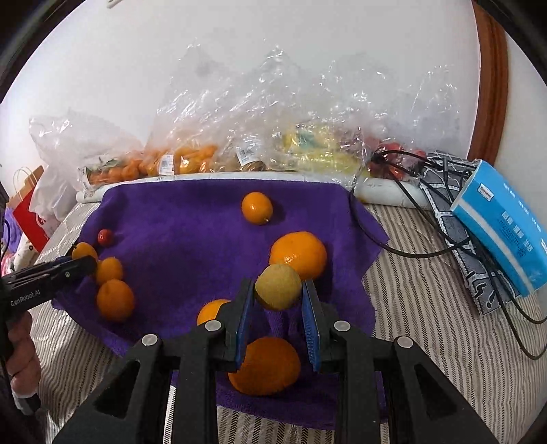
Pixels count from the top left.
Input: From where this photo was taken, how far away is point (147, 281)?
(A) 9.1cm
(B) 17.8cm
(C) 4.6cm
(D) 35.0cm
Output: B
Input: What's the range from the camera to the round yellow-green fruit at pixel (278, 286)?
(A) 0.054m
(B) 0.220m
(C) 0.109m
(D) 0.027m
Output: C
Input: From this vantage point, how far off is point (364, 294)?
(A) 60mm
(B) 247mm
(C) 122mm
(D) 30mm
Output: C
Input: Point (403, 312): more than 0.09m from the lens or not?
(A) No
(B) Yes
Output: B
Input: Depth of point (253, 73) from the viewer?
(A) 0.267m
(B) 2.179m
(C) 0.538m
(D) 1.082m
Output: A
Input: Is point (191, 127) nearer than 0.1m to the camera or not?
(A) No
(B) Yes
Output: A
